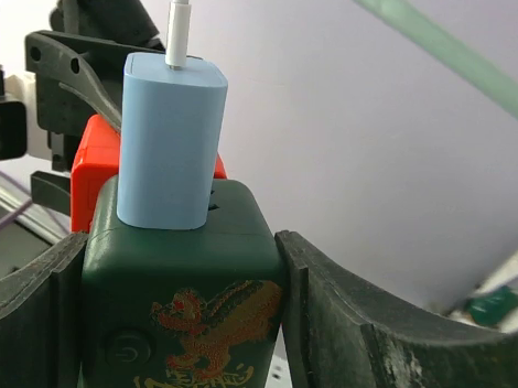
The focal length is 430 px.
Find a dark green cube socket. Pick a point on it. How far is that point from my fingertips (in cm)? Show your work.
Where the fingertips would meet: pixel (186, 240), depth ≈ 14.9 cm
Dark green cube socket: pixel (183, 306), depth ≈ 10.9 cm
Forward = object depth - fingertip depth = 10.9 - 14.9 = -4.0 cm
Right of the fingertips ≈ 0.1 cm
Down from the fingertips ≈ 1.2 cm
Total distance = √(forward² + right² + down²) = √((-4.0)² + 0.1² + 1.2²) = 4.2 cm
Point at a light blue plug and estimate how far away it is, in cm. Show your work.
Pixel: (173, 108)
Edge pixels: (122, 138), (217, 145)
Size in the image = √((217 - 122)² + (145 - 138)²) = 95 px
Actual size ≈ 2.6 cm
Distance = focal length · actual size / size in the image = 430 · 2.6 / 95 = 11.8 cm
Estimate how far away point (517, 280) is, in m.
0.529
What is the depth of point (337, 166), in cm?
66.9
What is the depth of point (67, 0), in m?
0.306
